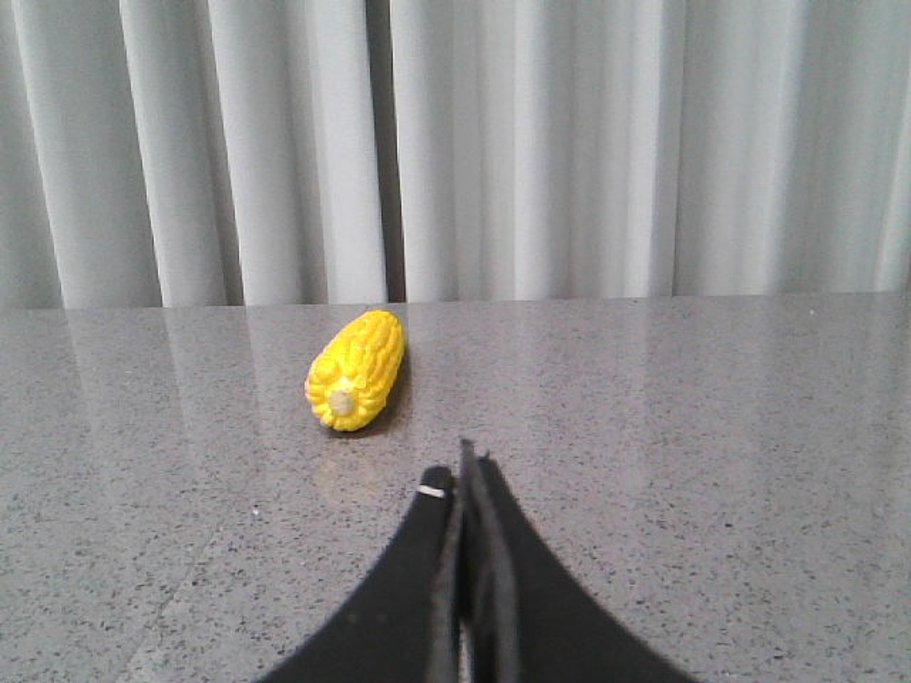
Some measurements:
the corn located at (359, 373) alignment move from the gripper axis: Left: 5.9 cm, then down: 10.2 cm.
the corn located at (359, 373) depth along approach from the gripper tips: 28.0 cm.
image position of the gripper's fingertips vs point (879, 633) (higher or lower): Higher.
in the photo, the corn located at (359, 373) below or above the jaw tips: Above.
